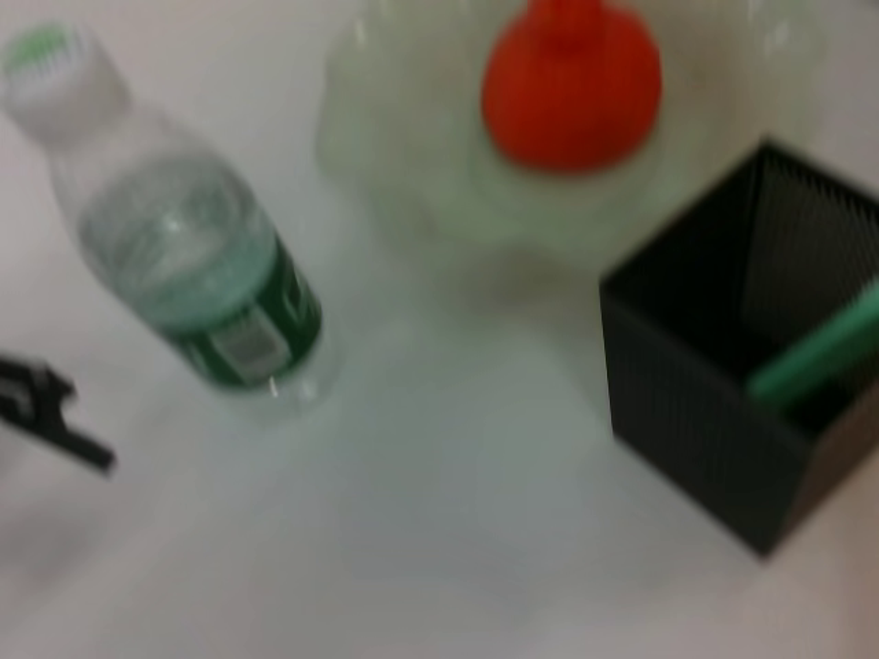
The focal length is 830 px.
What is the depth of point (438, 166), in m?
0.41
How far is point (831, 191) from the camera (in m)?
0.25
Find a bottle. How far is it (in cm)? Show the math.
Position in the image: (169, 227)
Opposite edges: (102, 282), (223, 160)
Size in pixels = √((223 − 102)² + (282 − 160)²) = 172 px
Actual size ≈ 5.8 cm
Distance = focal length × actual size / size in pixels = 830 × 5.8 / 172 = 28.0 cm
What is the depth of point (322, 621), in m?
0.31
